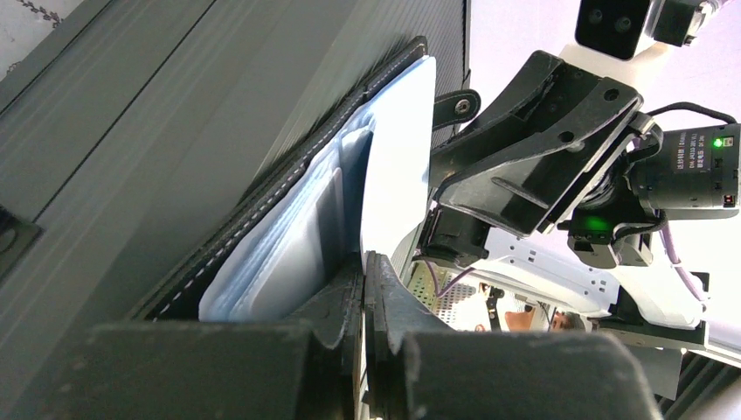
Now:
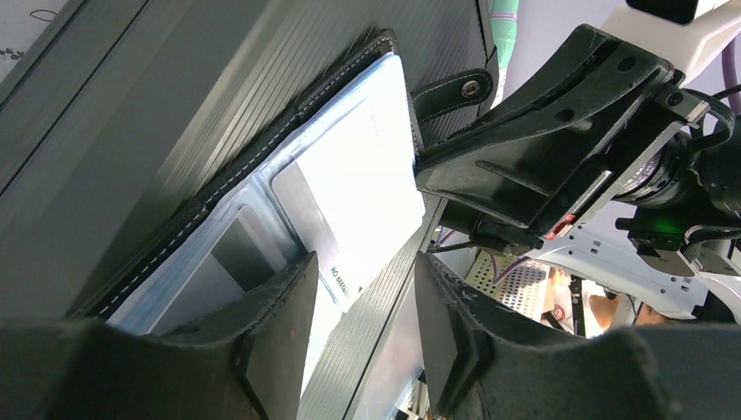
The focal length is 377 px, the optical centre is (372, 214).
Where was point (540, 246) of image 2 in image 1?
[486, 256]
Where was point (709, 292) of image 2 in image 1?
[620, 289]
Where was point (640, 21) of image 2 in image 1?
[589, 54]
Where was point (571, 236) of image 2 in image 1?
[511, 247]
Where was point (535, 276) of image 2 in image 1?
[466, 291]
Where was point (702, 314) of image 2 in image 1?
[616, 311]
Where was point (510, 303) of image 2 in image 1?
[446, 318]
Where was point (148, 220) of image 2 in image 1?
[259, 172]
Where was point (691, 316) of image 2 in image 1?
[608, 313]
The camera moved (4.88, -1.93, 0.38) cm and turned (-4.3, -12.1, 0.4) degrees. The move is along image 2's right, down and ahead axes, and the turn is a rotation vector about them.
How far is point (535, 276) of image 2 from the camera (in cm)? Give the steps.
Same point in image 1: (466, 291)
Lens distortion: small
Without the rotation = (466, 291) rotated by (4.3, 12.1, -0.4) degrees = (555, 266)
Shift in x = 555 - 535 = 20 px
Pixels from centre = 555 - 372 = 183 px
Depth = (focal length * move right - pixels from centre * move ahead) / shift = (377 * 4.88 - 183 * 0.38) / 20 = (1839.76 - 69.54) / 20 = 1770.22 / 20 = 88.5 cm
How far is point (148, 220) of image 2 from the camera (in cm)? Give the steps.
Same point in image 1: (259, 172)
Lens distortion: small
Without the rotation = (259, 172) rotated by (4.3, 12.1, -0.4) degrees = (341, 146)
Shift in x = 341 - 148 = 193 px
Pixels from centre = 341 - 372 = -31 px
Depth = (focal length * move right - pixels from centre * move ahead) / shift = (377 * 4.88 - (-31) * 0.38) / 193 = (1839.76 - (-11.78)) / 193 = 1851.54 / 193 = 9.6 cm
